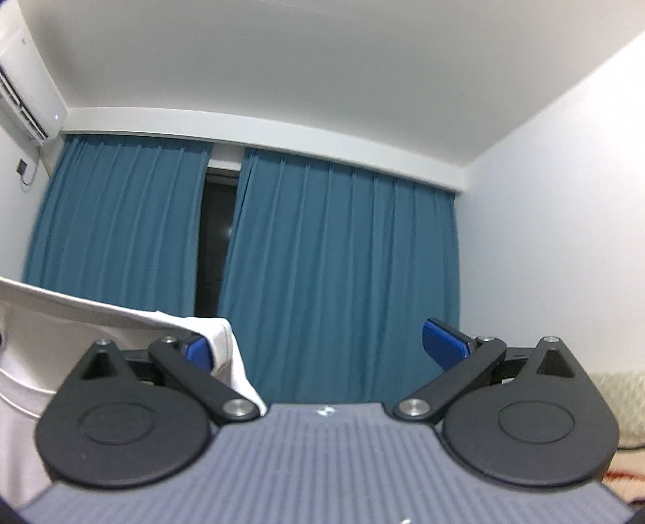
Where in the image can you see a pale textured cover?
(621,395)

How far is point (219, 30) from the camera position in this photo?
43.71 inches

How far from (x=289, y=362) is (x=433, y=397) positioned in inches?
69.62

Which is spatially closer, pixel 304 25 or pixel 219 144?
pixel 304 25

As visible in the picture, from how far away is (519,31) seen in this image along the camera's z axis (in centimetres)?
88.0

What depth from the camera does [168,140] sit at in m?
1.743

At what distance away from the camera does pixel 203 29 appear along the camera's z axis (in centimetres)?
108.8

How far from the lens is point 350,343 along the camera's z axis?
5.961 ft

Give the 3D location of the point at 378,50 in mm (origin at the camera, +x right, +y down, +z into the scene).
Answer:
(249, -1007, 1237)

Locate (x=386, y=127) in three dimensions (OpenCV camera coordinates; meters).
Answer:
(0.380, -0.821, 1.835)

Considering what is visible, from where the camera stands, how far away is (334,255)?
1.911m

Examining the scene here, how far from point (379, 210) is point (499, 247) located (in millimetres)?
859

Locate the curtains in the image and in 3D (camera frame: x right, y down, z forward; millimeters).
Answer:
(343, 262), at (93, 66, 1915)

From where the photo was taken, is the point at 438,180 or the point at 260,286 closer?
the point at 260,286

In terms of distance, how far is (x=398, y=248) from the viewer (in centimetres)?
203.5

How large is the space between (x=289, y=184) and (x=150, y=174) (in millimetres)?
945

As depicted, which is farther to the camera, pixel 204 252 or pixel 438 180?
pixel 438 180

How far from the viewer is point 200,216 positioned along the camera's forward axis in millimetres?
1806

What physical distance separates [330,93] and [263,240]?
97.5cm
